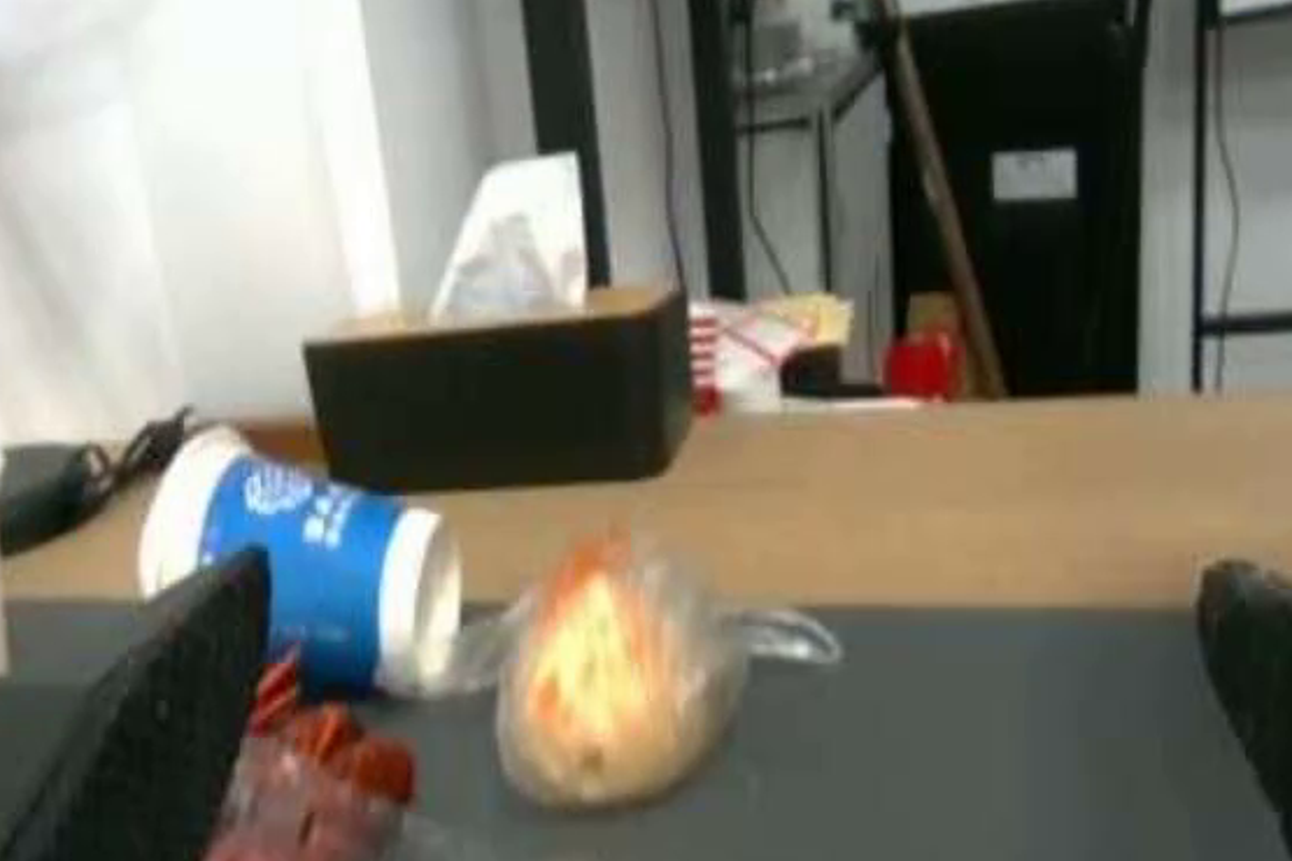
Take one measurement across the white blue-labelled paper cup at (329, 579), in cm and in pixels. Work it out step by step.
Actual size ≈ 13.4 cm
Edges: (152, 507), (454, 631)
Size in pixels = √((454 − 152)² + (631 − 507)²) = 326 px
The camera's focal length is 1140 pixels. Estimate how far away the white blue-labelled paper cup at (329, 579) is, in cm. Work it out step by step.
Depth = focal length × actual size ÷ size in pixels = 1140 × 13.4 ÷ 326 = 46.9 cm
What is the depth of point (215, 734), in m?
0.108
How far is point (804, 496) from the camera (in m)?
0.631
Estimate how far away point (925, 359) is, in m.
2.534
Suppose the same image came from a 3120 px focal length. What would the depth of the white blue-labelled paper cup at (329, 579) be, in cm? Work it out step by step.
Depth = focal length × actual size ÷ size in pixels = 3120 × 13.4 ÷ 326 = 128.2 cm
